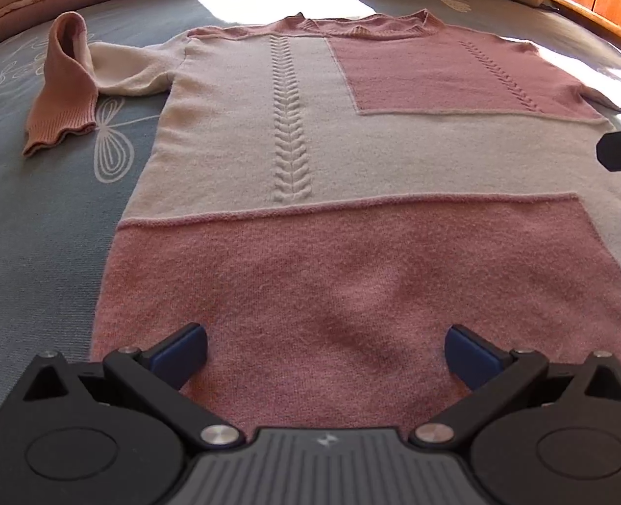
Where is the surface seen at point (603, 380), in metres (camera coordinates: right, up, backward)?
(0.075, -0.034, -0.067)

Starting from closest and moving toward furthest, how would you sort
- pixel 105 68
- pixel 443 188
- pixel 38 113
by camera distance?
pixel 443 188, pixel 38 113, pixel 105 68

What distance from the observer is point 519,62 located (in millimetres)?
360

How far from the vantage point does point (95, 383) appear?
0.080 m

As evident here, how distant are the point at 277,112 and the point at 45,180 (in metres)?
0.191

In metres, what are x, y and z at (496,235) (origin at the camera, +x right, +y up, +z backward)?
(0.104, 0.009, -0.185)

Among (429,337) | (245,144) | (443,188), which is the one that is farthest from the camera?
(245,144)

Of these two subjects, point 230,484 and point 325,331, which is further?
point 325,331

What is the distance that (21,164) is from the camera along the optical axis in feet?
0.779

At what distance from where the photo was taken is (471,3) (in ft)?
2.032

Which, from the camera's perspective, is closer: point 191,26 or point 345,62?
point 345,62

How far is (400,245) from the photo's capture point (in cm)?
18.0

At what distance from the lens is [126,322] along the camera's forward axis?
0.501ft

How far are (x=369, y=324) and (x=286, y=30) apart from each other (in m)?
0.402

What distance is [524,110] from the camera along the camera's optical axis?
27.7 centimetres

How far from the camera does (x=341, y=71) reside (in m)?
0.312

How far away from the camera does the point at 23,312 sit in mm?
158

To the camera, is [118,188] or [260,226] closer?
[260,226]

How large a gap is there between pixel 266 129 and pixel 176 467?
0.230 m

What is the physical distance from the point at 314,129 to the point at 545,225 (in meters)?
0.166

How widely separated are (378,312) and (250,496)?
0.120 m

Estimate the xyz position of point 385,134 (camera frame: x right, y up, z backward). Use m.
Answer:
(0.052, 0.082, -0.240)

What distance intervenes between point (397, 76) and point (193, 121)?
0.627 feet
